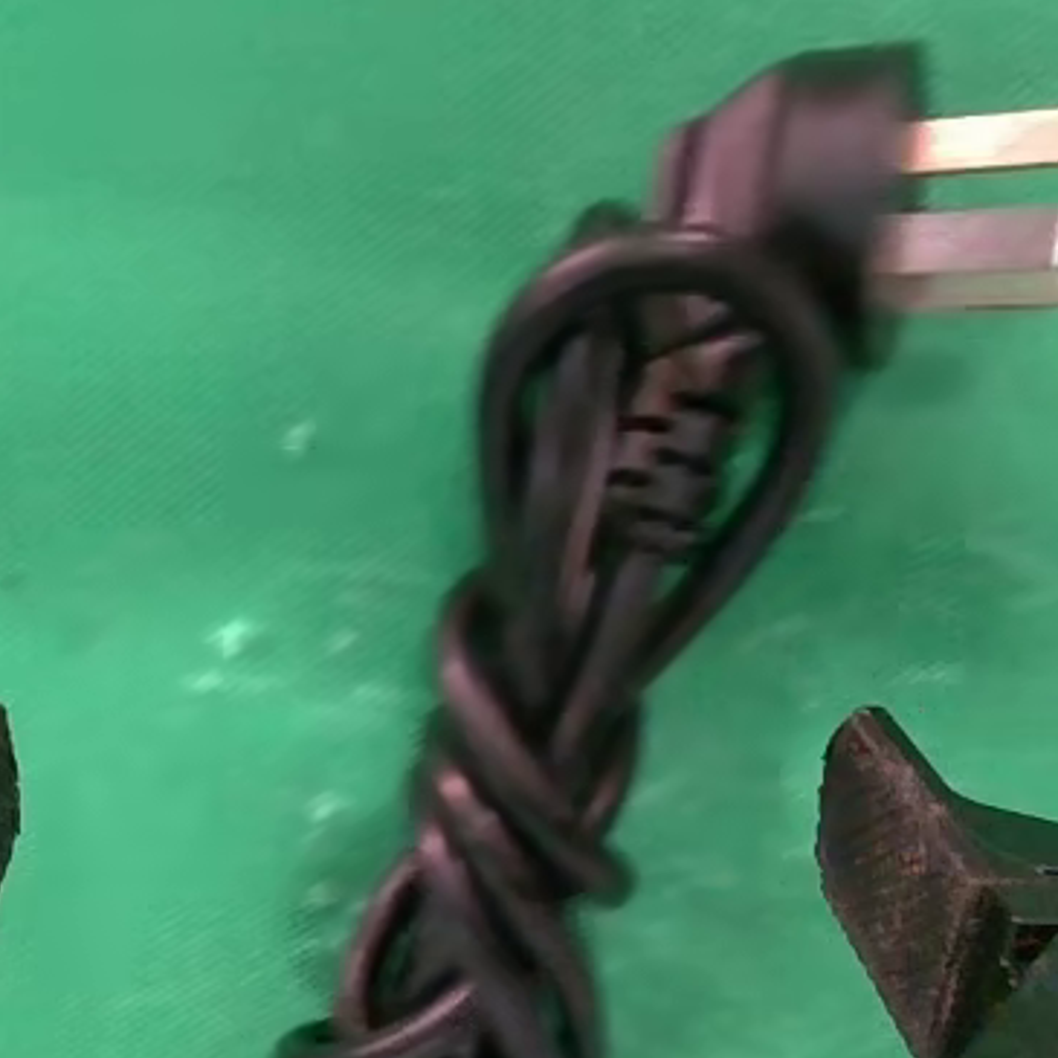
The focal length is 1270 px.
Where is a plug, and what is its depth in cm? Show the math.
Pixel: (795, 172)
Endpoints: (838, 341), (921, 57)
Size in the image = √((921 − 838)² + (341 − 57)²) = 296 px
Physical size ≈ 3.1 cm
Distance = focal length × physical size ÷ size in the image = 1270 × 3.1 ÷ 296 = 13.3 cm
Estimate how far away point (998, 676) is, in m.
0.179
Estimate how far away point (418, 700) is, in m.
0.192
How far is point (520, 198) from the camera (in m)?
0.172
